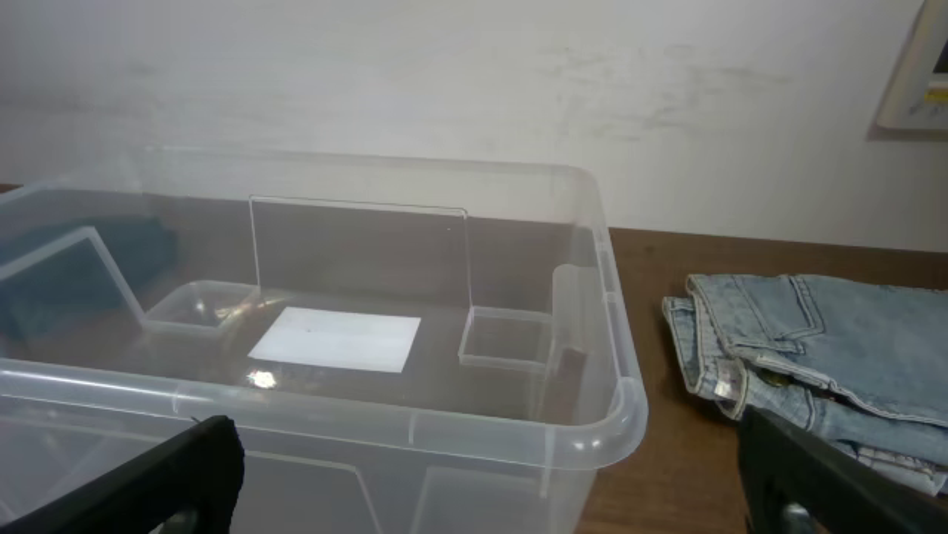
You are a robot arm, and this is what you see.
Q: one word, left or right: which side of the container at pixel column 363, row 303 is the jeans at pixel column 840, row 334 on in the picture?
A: Right
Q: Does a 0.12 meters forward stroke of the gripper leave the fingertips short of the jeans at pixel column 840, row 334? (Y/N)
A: Y
